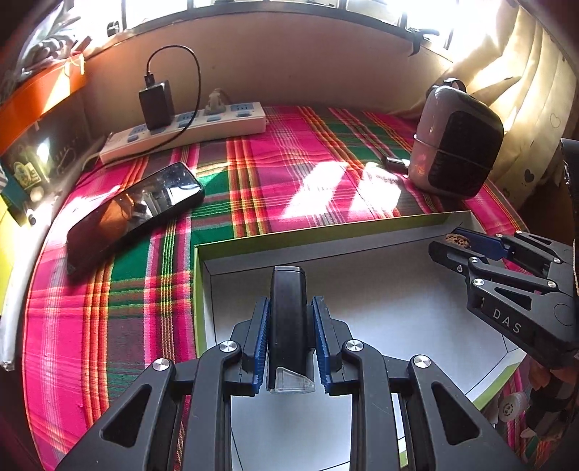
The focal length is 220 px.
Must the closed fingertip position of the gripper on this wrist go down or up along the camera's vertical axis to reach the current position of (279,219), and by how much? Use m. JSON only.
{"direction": "up", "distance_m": 0.058}

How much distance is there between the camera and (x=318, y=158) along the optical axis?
0.247 meters

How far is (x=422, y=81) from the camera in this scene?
13.07 inches

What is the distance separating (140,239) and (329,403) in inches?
7.51

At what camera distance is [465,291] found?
15.2 cm

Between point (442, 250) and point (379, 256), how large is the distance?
5.2 cm

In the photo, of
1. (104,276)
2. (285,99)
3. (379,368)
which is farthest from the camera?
(285,99)

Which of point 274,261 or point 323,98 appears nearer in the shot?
point 274,261

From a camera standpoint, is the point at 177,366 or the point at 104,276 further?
the point at 104,276

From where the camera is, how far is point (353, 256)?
16.5 cm

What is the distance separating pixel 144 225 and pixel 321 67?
406 mm

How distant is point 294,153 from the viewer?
9.75 inches

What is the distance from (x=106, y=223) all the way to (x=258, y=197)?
0.152m

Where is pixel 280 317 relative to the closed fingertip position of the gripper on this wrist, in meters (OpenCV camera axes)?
(-0.004, -0.001, -0.027)

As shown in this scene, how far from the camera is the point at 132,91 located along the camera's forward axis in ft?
0.894

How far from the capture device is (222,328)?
0.420 feet

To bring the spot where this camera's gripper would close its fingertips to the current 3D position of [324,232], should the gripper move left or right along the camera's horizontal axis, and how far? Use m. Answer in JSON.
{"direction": "right", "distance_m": 0.022}

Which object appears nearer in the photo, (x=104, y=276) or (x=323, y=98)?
(x=104, y=276)

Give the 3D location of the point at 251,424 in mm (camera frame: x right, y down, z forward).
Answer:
(-21, 100, 95)

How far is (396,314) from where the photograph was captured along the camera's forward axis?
0.460 feet

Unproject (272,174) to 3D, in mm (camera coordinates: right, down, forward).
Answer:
(-17, -72, 217)

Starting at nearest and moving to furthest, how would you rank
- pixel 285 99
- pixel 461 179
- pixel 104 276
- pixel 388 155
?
pixel 104 276
pixel 461 179
pixel 388 155
pixel 285 99

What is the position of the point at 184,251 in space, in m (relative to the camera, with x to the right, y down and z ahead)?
(-0.082, 0.004, 0.160)

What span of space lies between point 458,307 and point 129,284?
0.268 metres

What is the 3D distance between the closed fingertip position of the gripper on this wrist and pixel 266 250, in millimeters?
37

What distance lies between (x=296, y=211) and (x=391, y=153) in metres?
0.200

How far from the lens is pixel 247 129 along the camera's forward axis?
267 millimetres
